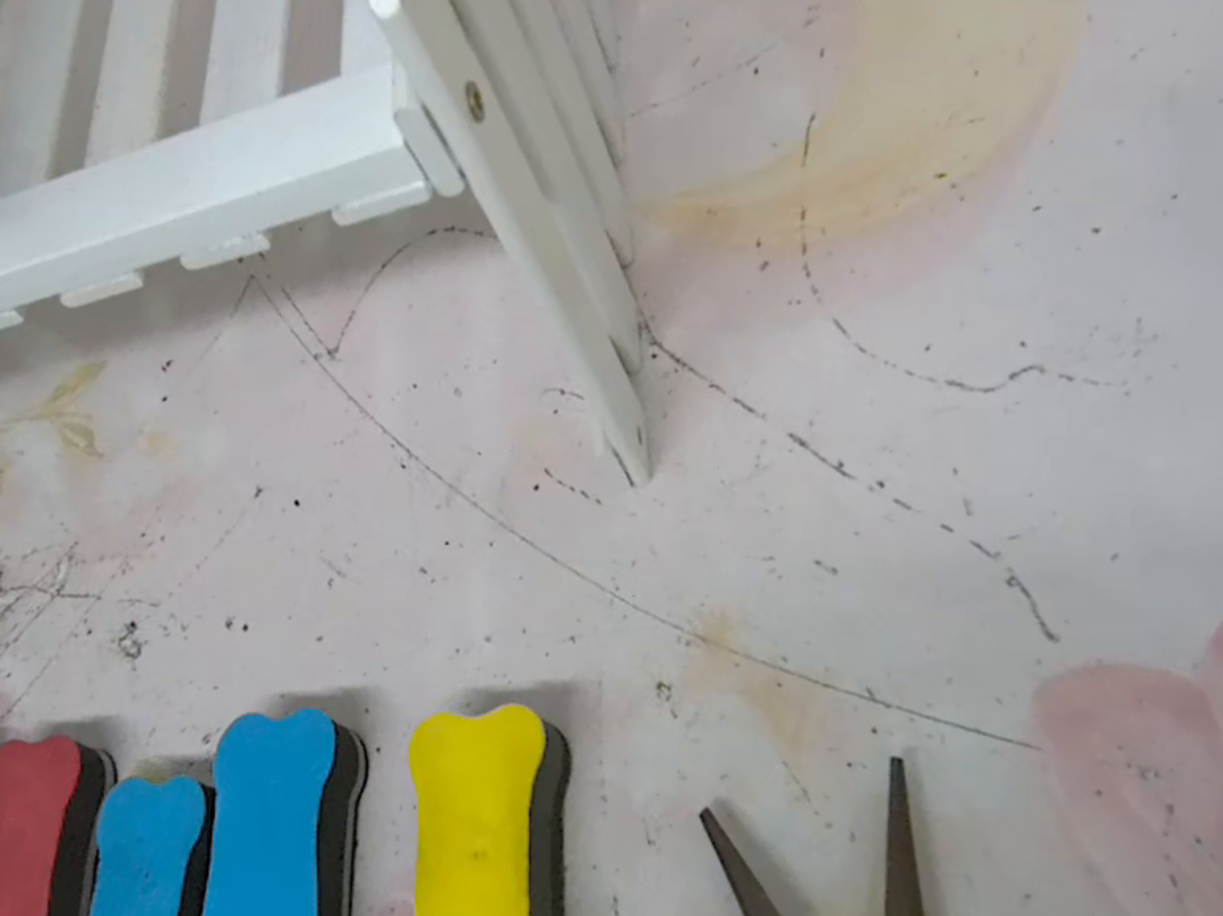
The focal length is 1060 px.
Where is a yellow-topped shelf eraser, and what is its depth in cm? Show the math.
Location: (490, 765)
Edge pixels: (419, 867), (560, 867)
Span in pixels = 560 − 419 = 141 px
Physical span ≈ 3.4 cm
Distance from the camera = focal length × physical span / span in pixels = 1060 × 3.4 / 141 = 25.6 cm
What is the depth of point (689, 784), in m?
0.265
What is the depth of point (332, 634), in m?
0.324
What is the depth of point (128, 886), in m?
0.295
